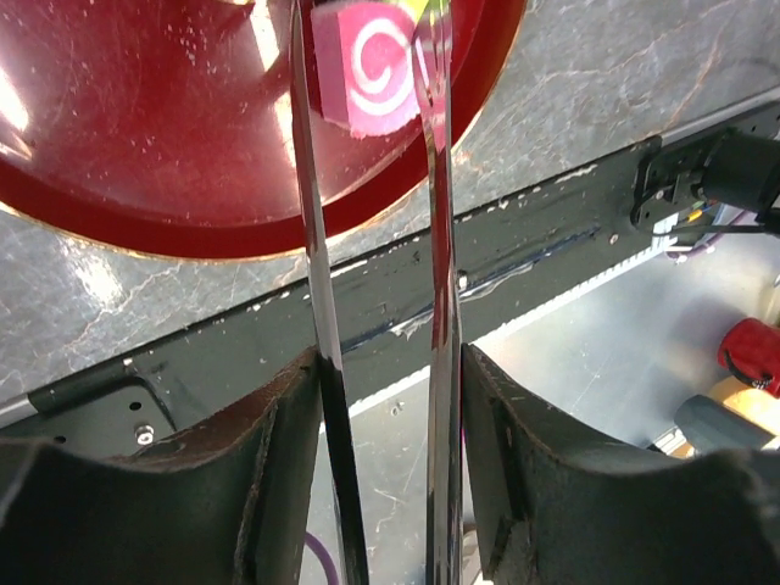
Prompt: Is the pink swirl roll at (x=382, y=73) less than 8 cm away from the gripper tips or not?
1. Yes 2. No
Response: 2

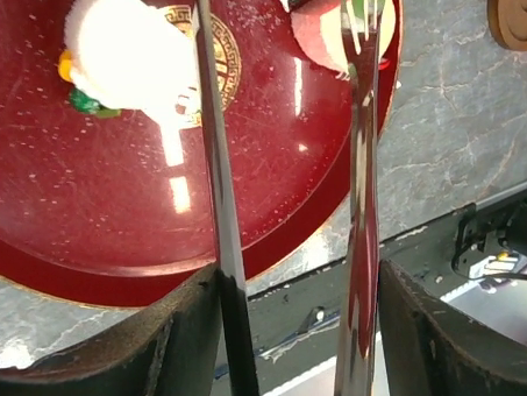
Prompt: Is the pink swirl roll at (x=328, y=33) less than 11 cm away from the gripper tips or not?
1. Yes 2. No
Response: 2

